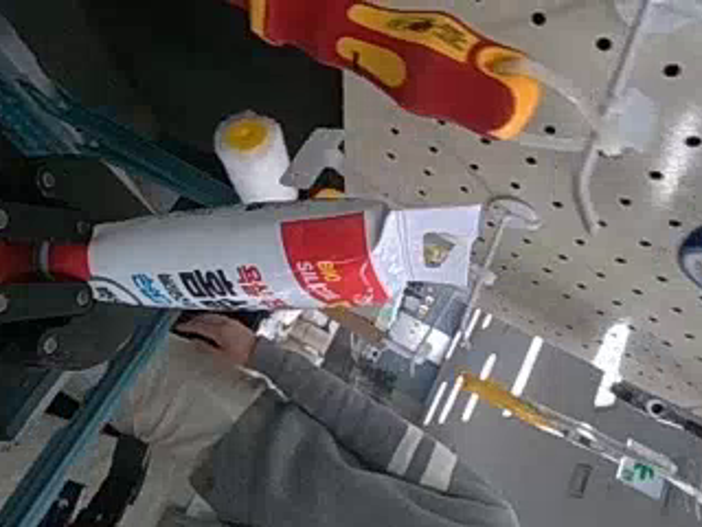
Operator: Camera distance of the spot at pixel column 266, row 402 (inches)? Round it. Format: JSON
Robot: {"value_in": 35}
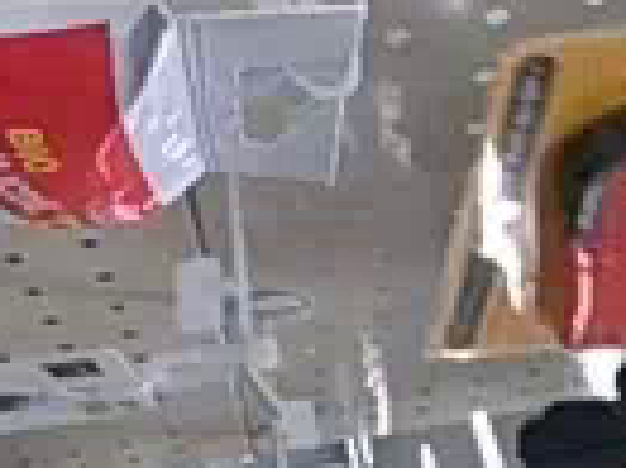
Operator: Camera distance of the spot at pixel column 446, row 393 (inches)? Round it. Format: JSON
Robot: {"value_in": 24}
